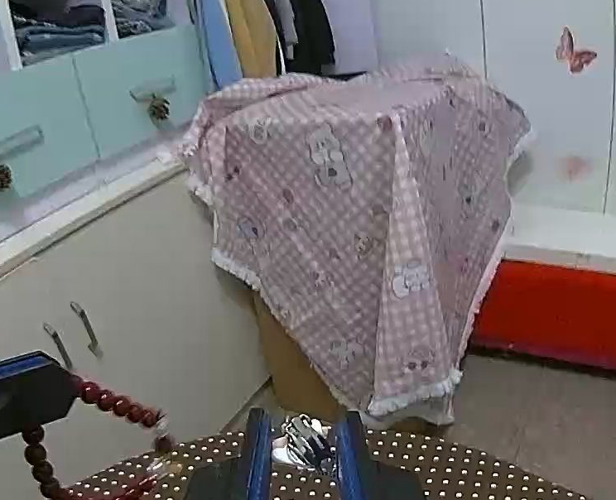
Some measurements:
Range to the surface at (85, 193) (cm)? roughly 97.0 centimeters
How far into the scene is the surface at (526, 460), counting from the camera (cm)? roughly 110.3 centimeters
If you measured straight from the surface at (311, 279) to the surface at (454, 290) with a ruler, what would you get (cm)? roughly 32.7 centimeters
